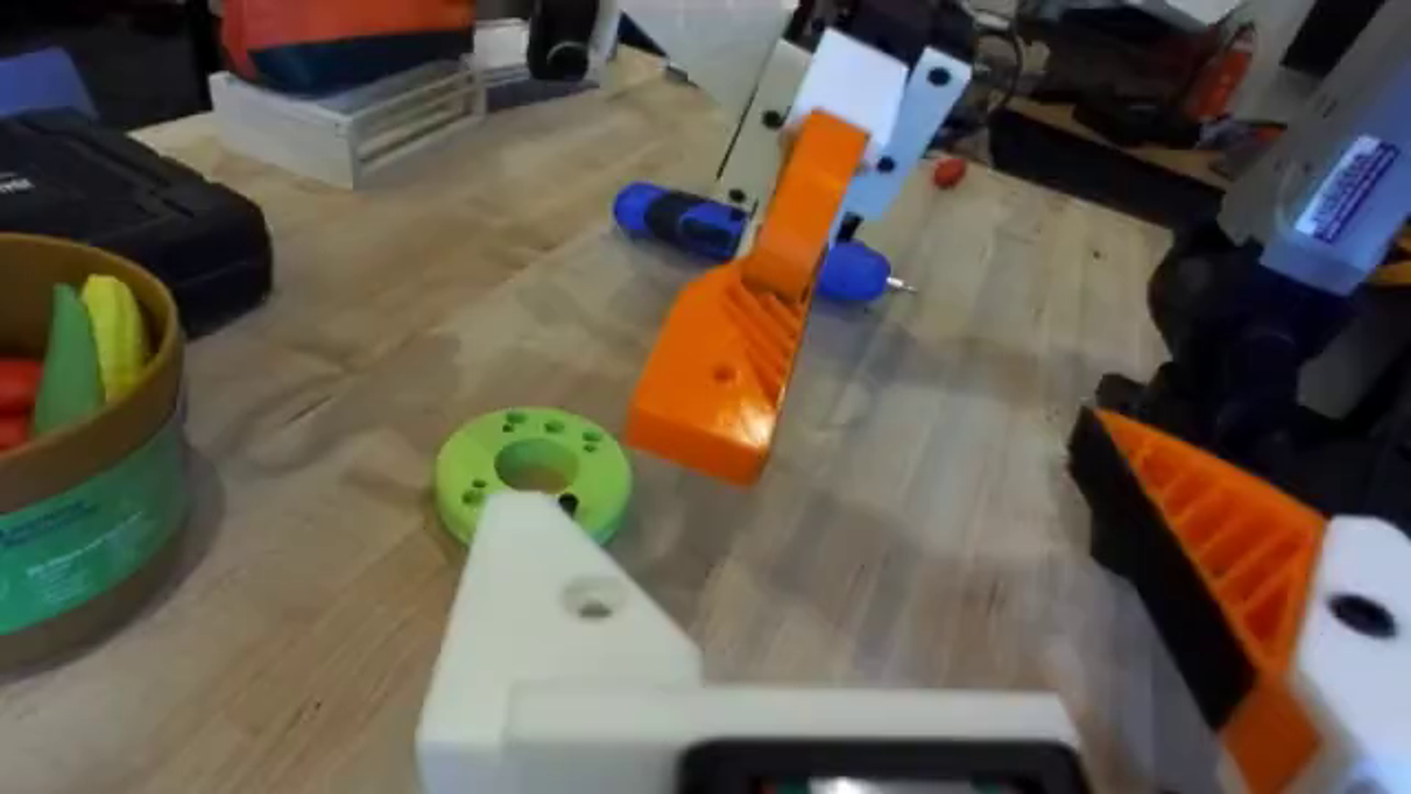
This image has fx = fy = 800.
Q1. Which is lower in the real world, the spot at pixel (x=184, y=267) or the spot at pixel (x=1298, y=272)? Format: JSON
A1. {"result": "spot at pixel (x=184, y=267)"}

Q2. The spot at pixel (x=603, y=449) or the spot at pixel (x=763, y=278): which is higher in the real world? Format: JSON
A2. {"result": "spot at pixel (x=763, y=278)"}

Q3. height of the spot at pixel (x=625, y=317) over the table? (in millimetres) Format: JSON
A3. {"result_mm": 0}

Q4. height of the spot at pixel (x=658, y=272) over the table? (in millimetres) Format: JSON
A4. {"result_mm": 0}

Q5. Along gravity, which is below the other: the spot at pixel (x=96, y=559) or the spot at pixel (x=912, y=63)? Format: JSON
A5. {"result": "spot at pixel (x=96, y=559)"}

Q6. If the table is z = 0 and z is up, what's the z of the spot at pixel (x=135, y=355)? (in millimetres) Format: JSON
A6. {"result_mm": 82}

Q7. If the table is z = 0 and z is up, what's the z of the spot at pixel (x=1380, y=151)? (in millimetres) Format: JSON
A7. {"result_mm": 213}

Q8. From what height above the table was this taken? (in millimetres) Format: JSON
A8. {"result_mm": 277}

